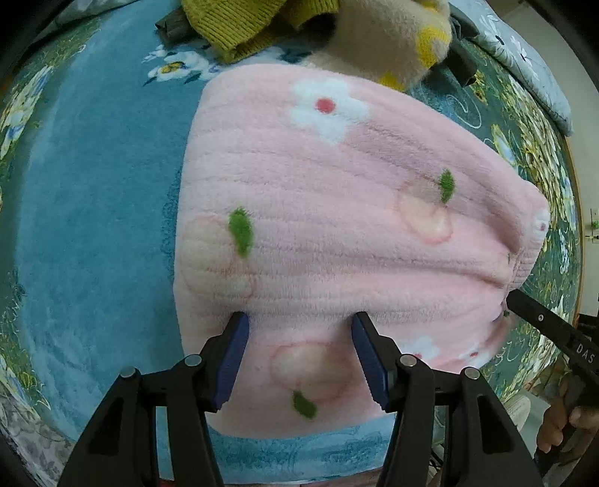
**Question:** From this vantage point, how far off is the folded pink fleece garment located at column 337, row 233?
**Answer:** 4.1 inches.

**Question:** For this image, determine the depth of the point at column 118, row 208.
**Answer:** 6.6 inches.

**Question:** camera-to-point at column 490, row 300 minus camera-to-point at column 270, row 182?
**Answer:** 1.2 inches.

**Question:** Say the depth of the point at column 274, row 175.
**Answer:** 3.9 inches.

**Question:** Need the camera-distance difference: the point at column 460, row 222 minus the point at column 215, row 236.
**Answer:** 0.8 inches.

**Question:** please estimate depth for the point at column 285, row 373
**Answer:** 4.7 inches.

